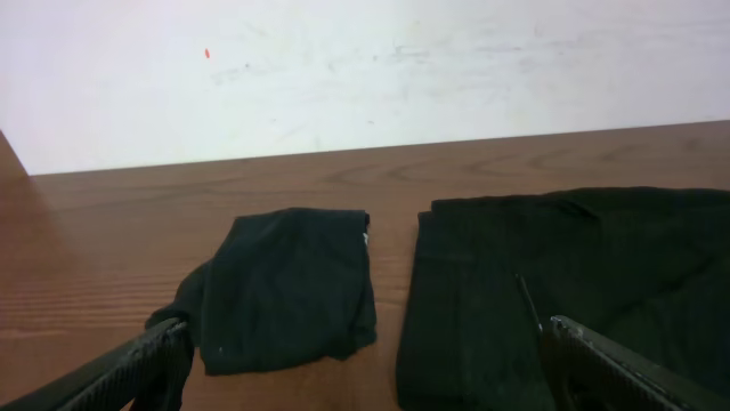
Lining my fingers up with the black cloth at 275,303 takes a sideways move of 3 in left.
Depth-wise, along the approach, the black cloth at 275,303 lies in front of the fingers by 6 in.
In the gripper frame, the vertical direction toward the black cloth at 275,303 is down.
